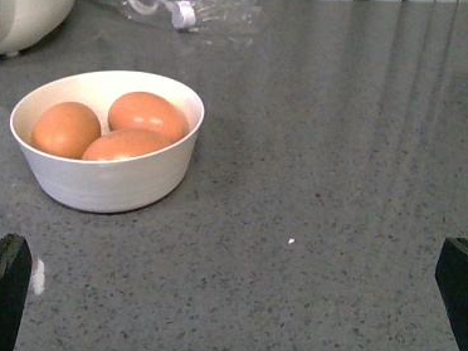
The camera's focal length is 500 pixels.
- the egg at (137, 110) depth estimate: 32.7cm
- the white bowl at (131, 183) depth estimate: 27.8cm
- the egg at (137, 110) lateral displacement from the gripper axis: left: 3.9cm
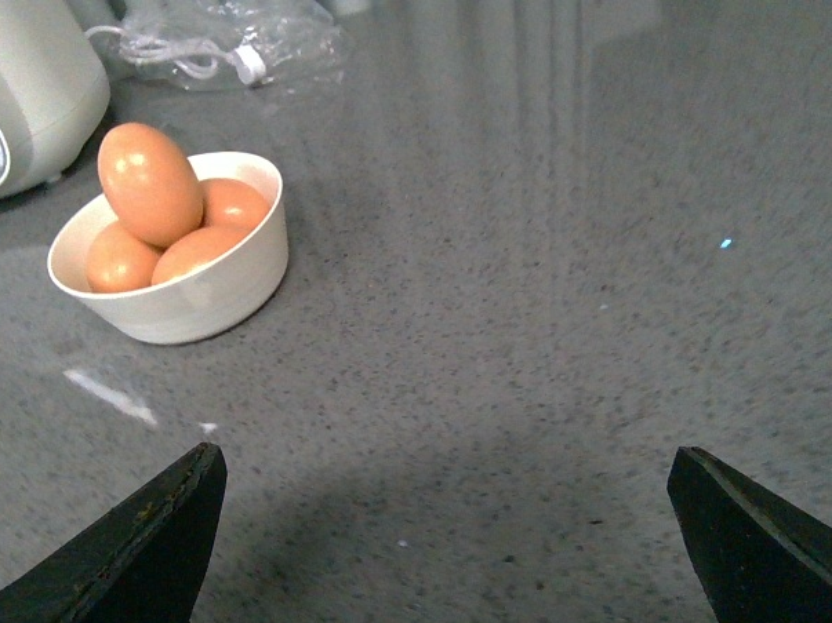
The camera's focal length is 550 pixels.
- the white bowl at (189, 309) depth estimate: 24.6cm
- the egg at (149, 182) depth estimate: 24.7cm
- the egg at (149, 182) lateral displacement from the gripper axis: left: 11.8cm
